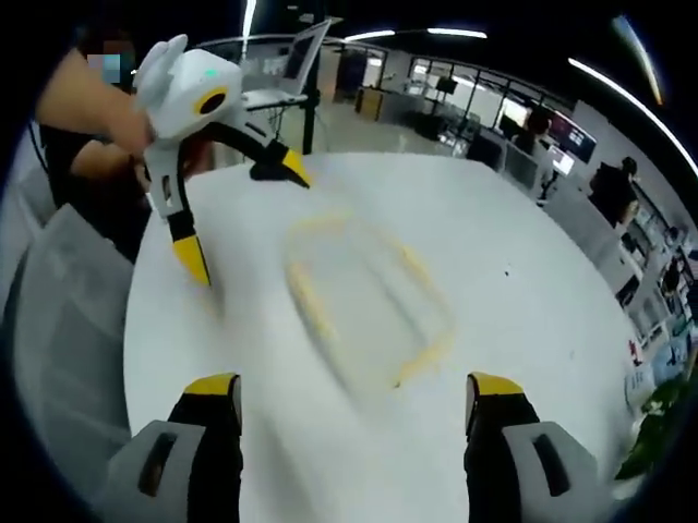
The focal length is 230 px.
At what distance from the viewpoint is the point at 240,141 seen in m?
0.18

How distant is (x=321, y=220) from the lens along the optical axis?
366 mm

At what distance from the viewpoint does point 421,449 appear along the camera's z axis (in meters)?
0.16

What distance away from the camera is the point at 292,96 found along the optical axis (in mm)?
473

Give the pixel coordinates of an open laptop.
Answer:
(289, 65)

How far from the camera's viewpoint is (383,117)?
161.92 inches

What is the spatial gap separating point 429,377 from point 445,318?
0.277 feet

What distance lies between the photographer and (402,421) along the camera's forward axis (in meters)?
0.18

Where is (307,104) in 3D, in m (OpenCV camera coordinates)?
(-0.153, -0.553, 0.625)

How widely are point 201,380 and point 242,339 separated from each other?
0.467 feet

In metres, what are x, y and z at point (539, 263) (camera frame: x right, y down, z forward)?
(0.432, -0.011, 0.406)

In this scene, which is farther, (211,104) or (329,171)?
(329,171)

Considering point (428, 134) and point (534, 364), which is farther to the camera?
point (428, 134)

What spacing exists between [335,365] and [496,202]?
647 millimetres

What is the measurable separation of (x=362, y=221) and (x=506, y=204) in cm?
52.5

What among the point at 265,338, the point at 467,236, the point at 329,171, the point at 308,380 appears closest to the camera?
the point at 308,380

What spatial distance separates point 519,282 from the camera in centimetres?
34.5

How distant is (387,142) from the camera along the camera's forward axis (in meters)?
3.26
